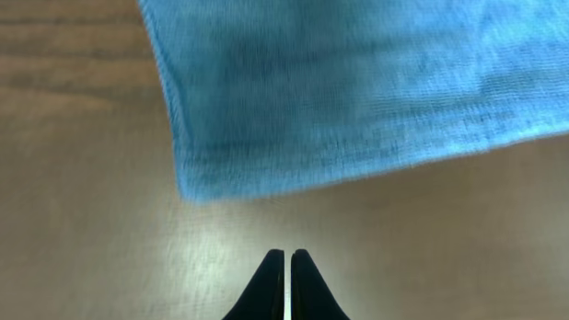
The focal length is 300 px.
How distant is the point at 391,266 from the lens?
0.17 meters

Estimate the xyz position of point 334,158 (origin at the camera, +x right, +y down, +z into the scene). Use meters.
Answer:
(0.023, -0.001, 0.138)

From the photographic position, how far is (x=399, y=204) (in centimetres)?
16.3

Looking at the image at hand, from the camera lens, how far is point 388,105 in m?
0.14

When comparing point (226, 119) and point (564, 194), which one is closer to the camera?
point (226, 119)

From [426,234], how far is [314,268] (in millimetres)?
115

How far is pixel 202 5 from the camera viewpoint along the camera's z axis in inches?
5.20

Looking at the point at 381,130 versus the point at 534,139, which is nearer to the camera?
the point at 381,130

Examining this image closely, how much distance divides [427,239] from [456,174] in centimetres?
4.0

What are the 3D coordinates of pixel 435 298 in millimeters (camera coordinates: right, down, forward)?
(88, 81, 173)

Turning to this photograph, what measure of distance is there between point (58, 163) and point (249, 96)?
101 millimetres

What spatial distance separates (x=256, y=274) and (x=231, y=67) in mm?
93

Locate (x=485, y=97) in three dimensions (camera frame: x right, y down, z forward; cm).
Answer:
(9.6, -3.0, 14.1)

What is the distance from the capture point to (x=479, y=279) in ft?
0.57

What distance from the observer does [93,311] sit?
6.23 inches

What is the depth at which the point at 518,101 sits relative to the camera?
5.56 inches

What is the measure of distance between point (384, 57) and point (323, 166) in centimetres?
5.7

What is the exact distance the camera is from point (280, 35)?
0.437ft

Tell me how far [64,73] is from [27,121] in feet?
0.10

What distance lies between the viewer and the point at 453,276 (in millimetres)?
172

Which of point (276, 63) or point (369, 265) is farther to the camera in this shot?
point (369, 265)
